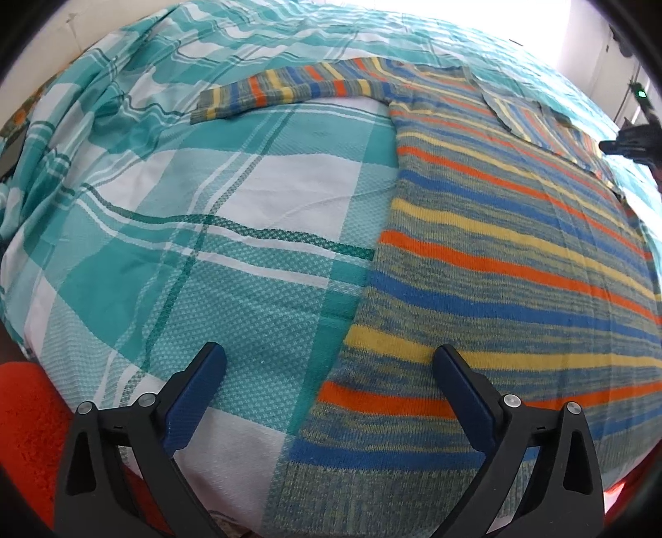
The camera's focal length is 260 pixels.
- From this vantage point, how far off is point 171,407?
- 61 mm.
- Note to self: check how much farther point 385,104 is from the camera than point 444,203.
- 78 mm.
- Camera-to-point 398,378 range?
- 99 mm.
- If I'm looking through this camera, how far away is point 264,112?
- 211 mm.
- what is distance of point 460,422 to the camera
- 72 mm.
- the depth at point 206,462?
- 74 mm.
